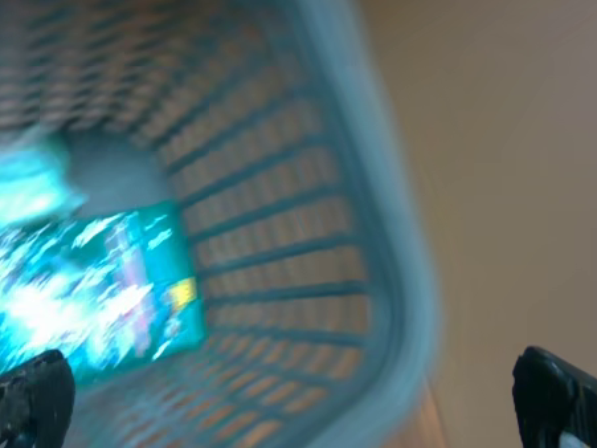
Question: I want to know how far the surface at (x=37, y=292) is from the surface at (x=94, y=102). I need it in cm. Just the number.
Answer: 15.8

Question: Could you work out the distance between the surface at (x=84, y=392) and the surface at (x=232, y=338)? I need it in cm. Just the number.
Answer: 12.7

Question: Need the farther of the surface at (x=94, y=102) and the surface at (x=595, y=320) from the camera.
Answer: surface at (x=595, y=320)

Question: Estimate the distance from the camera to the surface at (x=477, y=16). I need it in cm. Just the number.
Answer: 51.1

